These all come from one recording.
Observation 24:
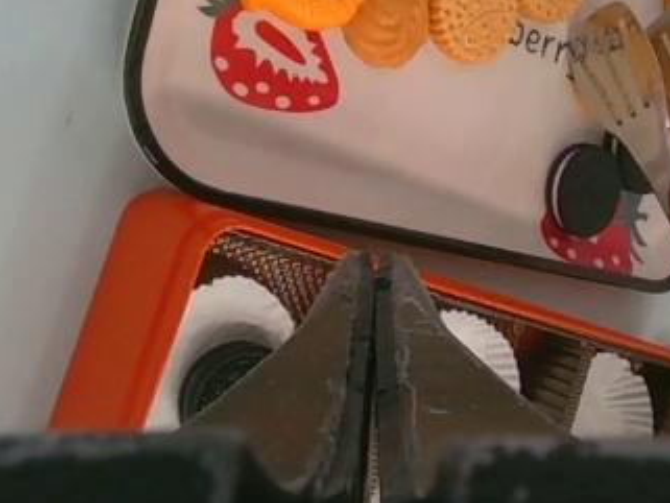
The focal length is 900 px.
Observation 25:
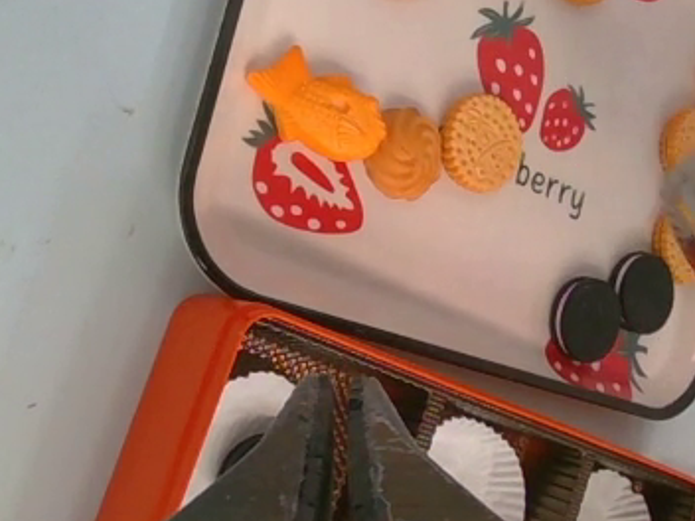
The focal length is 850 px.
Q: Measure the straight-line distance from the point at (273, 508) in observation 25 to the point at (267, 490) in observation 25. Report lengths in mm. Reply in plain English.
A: From the point at (273, 508) in observation 25 to the point at (267, 490) in observation 25 it is 5 mm.
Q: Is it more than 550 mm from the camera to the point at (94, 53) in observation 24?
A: no
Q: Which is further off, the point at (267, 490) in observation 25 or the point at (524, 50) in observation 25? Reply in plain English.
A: Between the point at (524, 50) in observation 25 and the point at (267, 490) in observation 25, the one that lies farther from the camera is the point at (524, 50) in observation 25.
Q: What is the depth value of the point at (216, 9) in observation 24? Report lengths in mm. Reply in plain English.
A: Looking through the camera, the point at (216, 9) in observation 24 is about 318 mm away.
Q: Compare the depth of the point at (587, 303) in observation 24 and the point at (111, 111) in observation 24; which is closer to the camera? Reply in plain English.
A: Comparing the point at (587, 303) in observation 24 with the point at (111, 111) in observation 24, the nearer to the camera is the point at (111, 111) in observation 24.
